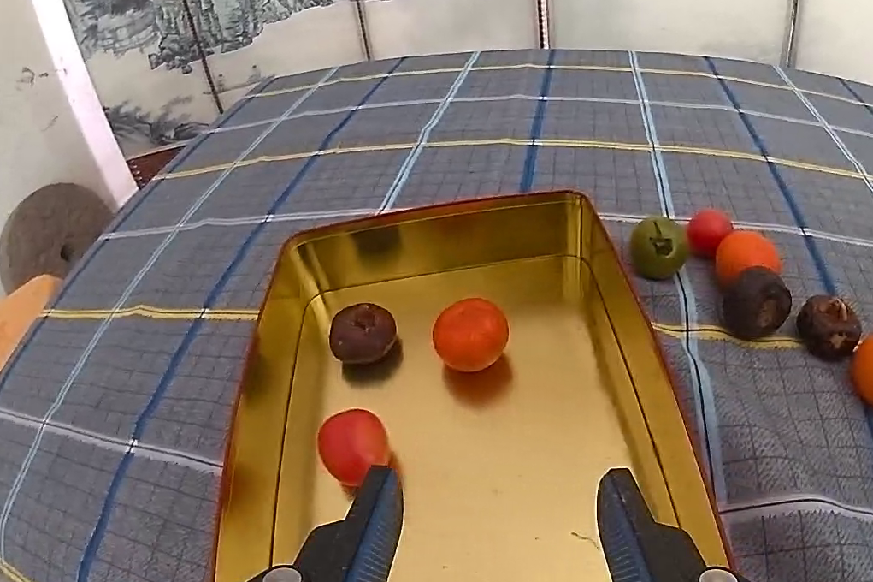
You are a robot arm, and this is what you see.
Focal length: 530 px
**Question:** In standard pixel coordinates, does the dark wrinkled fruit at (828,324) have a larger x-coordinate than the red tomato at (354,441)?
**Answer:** yes

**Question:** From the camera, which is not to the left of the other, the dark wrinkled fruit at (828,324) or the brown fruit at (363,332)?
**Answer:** the dark wrinkled fruit

